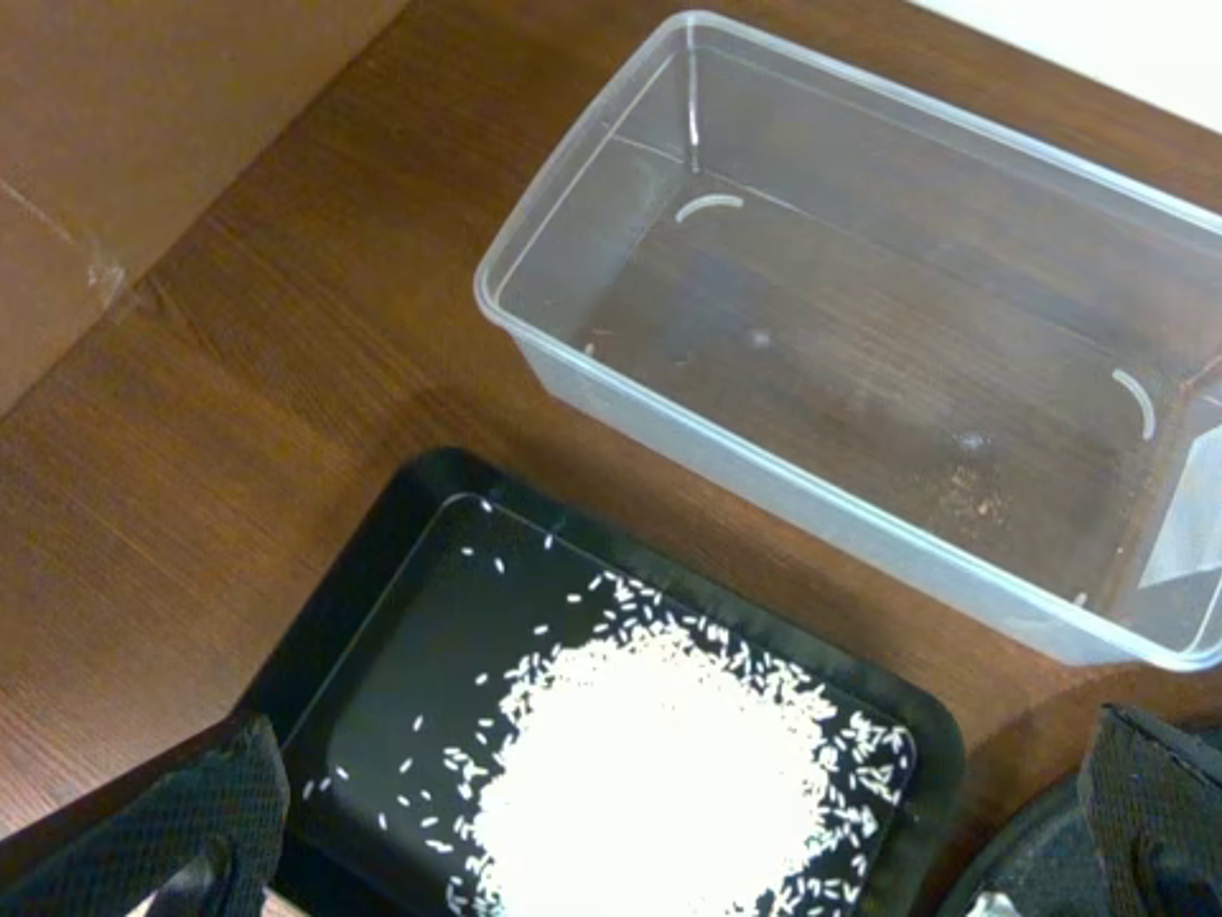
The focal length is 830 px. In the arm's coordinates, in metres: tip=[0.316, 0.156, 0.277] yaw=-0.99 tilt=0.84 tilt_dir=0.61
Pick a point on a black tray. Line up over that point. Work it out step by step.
Black tray: at (418, 620)
Going straight down, the gripper lands at: (705, 783)
Gap right in the picture ~ -0.134 m
Gap up in the picture ~ 0.070 m
Picture right, in the arm's axes = (cos(yaw), sin(yaw)) = (cos(-0.99), sin(-0.99)) = (0.549, -0.836)
Picture up, in the arm's axes = (-sin(yaw), cos(yaw)) = (0.836, 0.549)
Move = gap right * picture right + gap up * picture up = -0.134 * (0.549, -0.836) + 0.070 * (0.836, 0.549) = (-0.015, 0.150) m
Goal = tip + move = (0.316, 0.156) + (-0.015, 0.150) = (0.301, 0.306) m
Length of the move = sqrt((-0.015)**2 + 0.150**2) = 0.151 m
Lined up already (within 0.02 m)? 0.151 >= 0.02, so no
